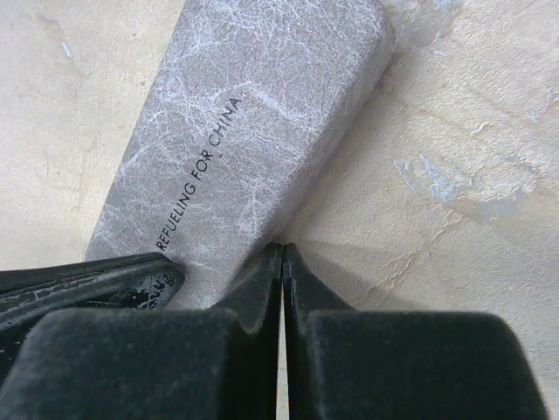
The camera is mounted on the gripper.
Where along the depth axis is the point at (266, 299), counting from the camera? 86 millimeters.
Roughly how far is the point at (518, 188) from the point at (191, 104) in the actual scene? 118 millimeters.
How much greater is the camera distance to the point at (55, 145) than to the point at (149, 139)? 66 millimeters.
What distance separates the point at (437, 279) from the camera? 134 millimeters.
Give me the depth of the point at (518, 188). 119 millimeters.
What's the z-distance of the point at (493, 59) from the camera? 116 millimeters.
From the camera, how far is the point at (191, 104)? 120 millimeters.
Give an estimate of the distance between the point at (149, 139) and the point at (493, 59). 125 millimeters.
